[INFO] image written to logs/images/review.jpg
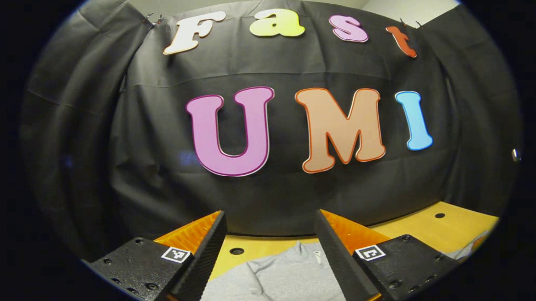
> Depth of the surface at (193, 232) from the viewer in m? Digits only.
0.104
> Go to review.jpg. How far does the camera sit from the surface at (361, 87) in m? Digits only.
0.532
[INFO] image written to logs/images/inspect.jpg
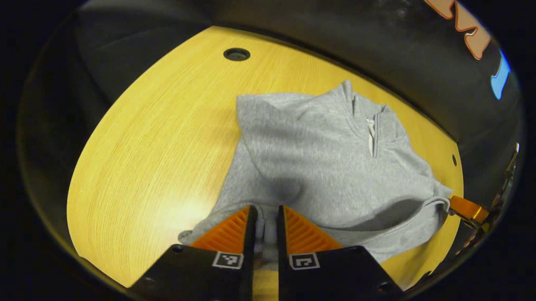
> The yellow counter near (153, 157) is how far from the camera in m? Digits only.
0.183
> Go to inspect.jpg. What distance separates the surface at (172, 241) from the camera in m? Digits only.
0.146
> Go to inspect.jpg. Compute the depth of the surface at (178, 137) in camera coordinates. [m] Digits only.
0.200
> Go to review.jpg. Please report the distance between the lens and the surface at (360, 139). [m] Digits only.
0.527
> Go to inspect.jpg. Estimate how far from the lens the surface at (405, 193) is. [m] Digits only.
0.205
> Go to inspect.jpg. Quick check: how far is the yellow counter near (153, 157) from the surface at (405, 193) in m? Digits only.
0.381
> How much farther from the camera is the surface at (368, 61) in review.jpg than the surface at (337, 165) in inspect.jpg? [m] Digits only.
0.330
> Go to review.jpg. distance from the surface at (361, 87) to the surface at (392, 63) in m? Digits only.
0.282
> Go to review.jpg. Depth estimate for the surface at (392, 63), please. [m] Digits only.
0.522
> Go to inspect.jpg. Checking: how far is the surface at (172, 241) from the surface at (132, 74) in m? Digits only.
0.400
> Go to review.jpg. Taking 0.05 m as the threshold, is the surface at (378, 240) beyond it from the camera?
Yes
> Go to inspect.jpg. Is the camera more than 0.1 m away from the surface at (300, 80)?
Yes
